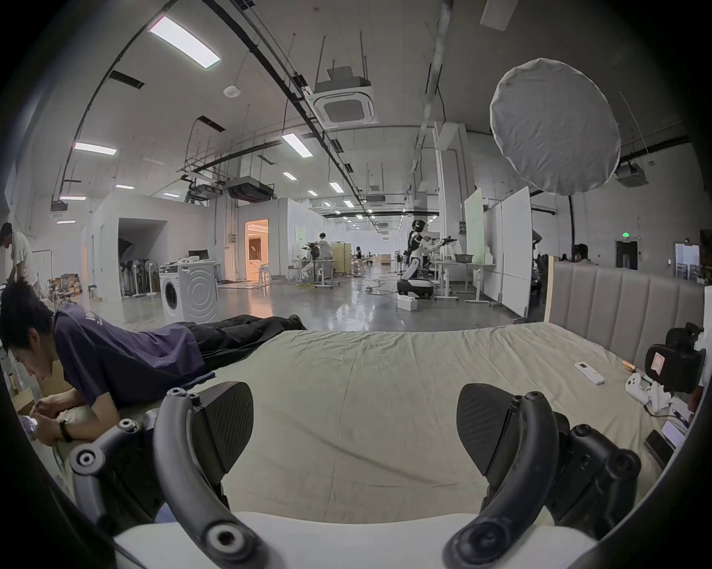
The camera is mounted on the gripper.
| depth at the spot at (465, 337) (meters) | 0.863 |
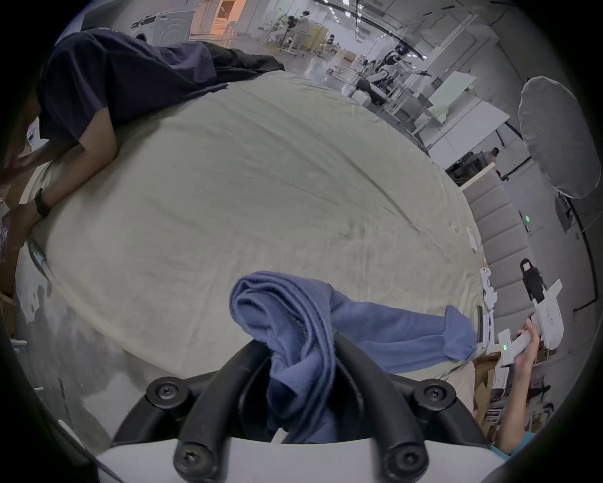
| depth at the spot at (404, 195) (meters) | 0.465 |
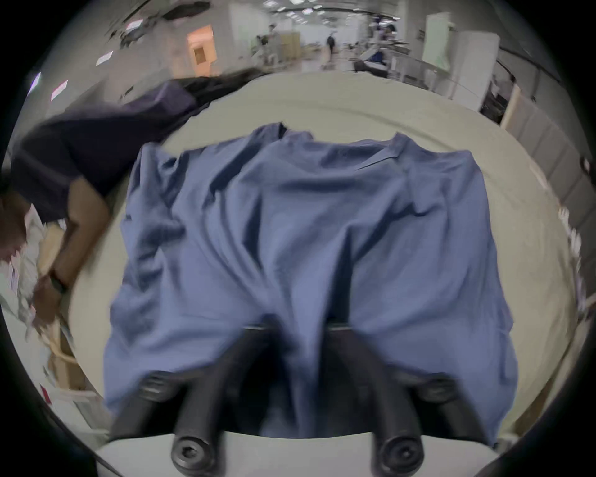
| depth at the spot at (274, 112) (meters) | 0.245 |
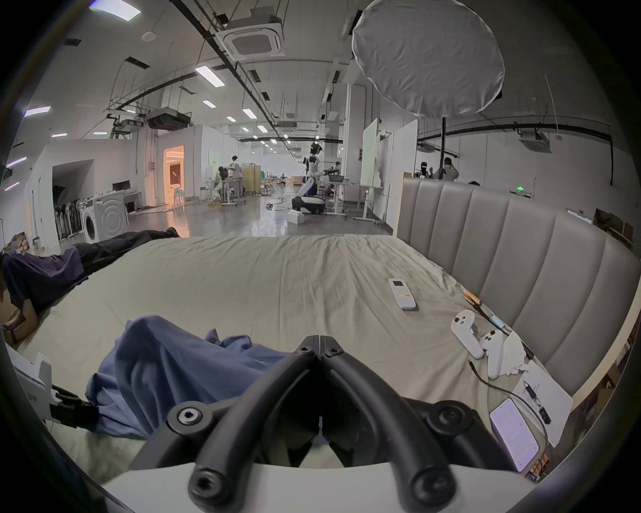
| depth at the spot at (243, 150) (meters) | 6.284 |
